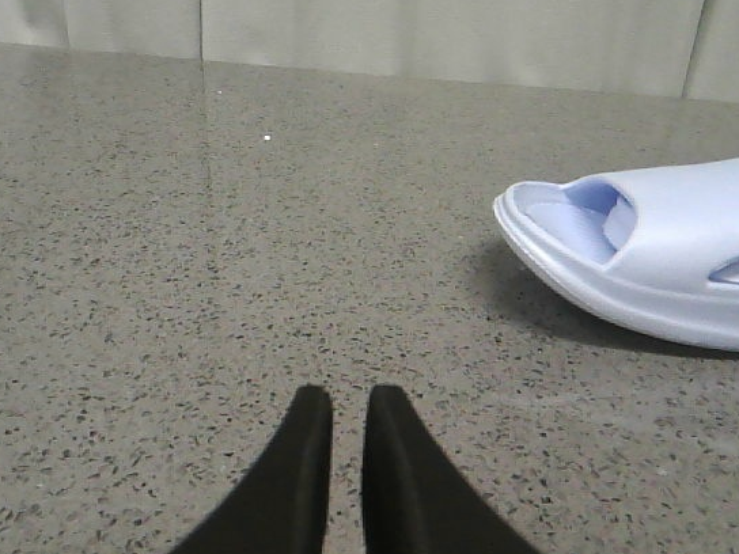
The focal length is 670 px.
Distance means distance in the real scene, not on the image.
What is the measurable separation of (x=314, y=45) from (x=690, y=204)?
40.8cm

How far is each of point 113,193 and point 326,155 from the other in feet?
0.440

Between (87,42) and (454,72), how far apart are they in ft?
1.088

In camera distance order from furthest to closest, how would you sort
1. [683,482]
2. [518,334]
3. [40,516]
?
[518,334]
[683,482]
[40,516]

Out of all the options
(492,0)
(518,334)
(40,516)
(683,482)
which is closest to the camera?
(40,516)

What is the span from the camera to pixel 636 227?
0.261 m

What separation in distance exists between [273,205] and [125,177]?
0.088 m

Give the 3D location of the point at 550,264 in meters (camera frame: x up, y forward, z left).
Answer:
(0.005, 0.259, -0.070)

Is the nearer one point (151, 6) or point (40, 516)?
point (40, 516)

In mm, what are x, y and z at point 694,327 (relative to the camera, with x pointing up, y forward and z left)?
(-19, 262, -124)

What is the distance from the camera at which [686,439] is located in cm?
22.5

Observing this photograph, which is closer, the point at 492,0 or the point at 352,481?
the point at 352,481

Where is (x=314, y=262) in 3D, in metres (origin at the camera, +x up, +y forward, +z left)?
(0.007, 0.304, 0.025)

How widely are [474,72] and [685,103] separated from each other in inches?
7.22

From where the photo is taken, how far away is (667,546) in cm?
18.9

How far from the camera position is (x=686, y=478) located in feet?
0.691

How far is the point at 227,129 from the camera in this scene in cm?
44.6

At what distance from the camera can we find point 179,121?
45.5cm

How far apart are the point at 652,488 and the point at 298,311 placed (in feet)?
0.451

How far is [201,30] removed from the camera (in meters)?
0.585

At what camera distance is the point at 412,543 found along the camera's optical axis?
0.234ft

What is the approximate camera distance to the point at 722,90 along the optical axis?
0.607 meters

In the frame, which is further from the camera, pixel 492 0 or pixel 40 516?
pixel 492 0
